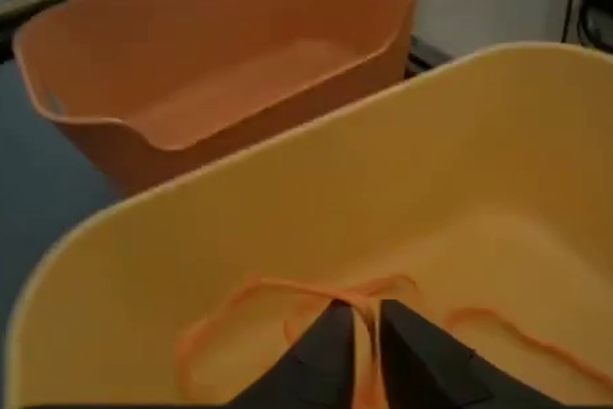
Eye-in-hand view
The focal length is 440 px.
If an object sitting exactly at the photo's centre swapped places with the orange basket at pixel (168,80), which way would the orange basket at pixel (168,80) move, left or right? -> Right
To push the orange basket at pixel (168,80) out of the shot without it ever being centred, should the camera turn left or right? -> Right
